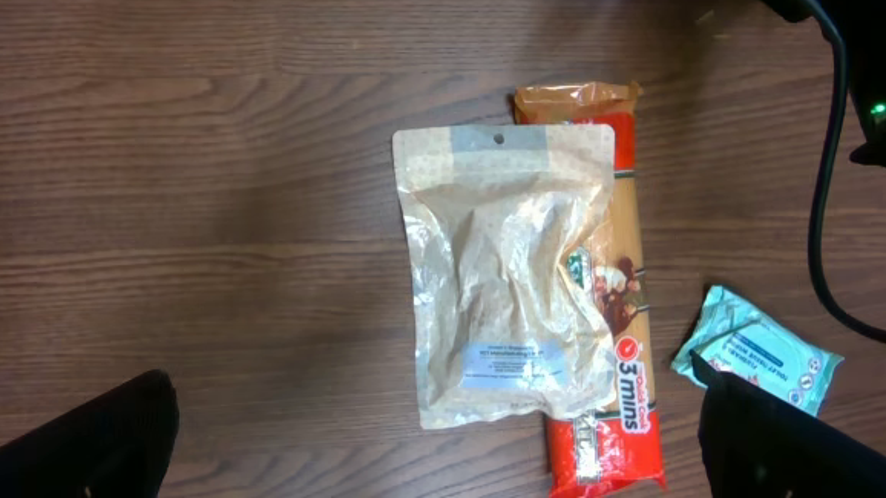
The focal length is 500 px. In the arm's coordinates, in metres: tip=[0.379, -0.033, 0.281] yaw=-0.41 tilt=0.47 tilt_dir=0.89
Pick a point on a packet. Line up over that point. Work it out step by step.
Packet: pixel (744, 344)
Spot straight below the gripper: (379, 264)
Gap right in the image: about 0.290 m
Gap up in the image: about -0.063 m
Image right, in the arm's axes = (cos(yaw), sin(yaw)) = (cos(-0.41), sin(-0.41)) = (0.917, -0.399)
Image up, in the arm's axes = (-sin(yaw), cos(yaw)) = (0.399, 0.917)
Move = gap right * image right + gap up * image up = 0.290 * (0.917, -0.399) + (-0.063) * (0.399, 0.917) = (0.241, -0.173) m
New position = tip + move = (0.379, -0.033) + (0.241, -0.173) = (0.620, -0.206) m
Length of the move = sqrt(0.241^2 + (-0.173)^2) = 0.297 m
Already lined up (within 0.02 m)? 0.297 >= 0.02, so no
